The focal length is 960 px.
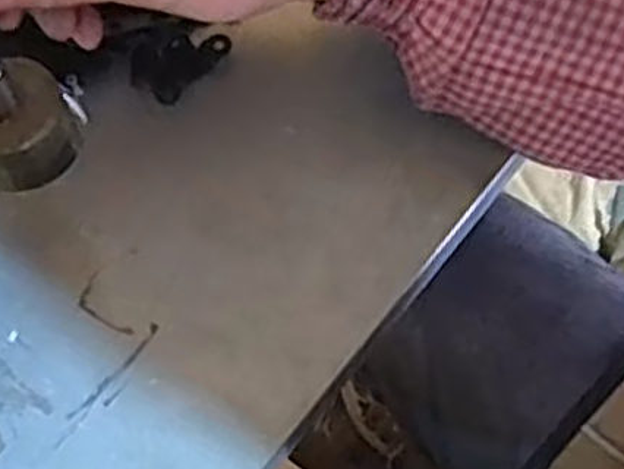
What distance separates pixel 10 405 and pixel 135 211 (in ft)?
0.26

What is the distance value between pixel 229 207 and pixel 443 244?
7.8 cm

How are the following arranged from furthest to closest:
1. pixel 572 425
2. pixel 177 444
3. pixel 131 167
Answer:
pixel 572 425 → pixel 131 167 → pixel 177 444

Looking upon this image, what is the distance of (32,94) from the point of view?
0.35m

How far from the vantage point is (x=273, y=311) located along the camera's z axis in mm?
331

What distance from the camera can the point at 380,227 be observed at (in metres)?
0.34

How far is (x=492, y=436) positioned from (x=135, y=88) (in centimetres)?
29.7

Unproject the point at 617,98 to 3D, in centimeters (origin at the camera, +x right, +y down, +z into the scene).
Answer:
(9.9, -4.4, 32.1)

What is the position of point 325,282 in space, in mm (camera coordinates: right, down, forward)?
(5, 17, 335)

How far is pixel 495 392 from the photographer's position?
535 millimetres

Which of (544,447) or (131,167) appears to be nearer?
(131,167)

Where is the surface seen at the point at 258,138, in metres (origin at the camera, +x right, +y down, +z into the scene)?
(-0.020, -0.036, 0.359)

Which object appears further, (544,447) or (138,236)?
(544,447)

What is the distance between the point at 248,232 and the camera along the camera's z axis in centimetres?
34.4

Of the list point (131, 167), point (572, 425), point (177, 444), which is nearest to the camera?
point (177, 444)

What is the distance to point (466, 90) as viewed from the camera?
1.075ft

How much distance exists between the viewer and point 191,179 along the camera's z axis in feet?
1.15

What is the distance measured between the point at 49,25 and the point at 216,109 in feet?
0.23

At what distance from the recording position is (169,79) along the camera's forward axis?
1.200ft

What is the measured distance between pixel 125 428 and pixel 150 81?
133 millimetres

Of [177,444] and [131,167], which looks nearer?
[177,444]

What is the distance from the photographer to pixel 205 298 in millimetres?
333

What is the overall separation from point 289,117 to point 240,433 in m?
0.12
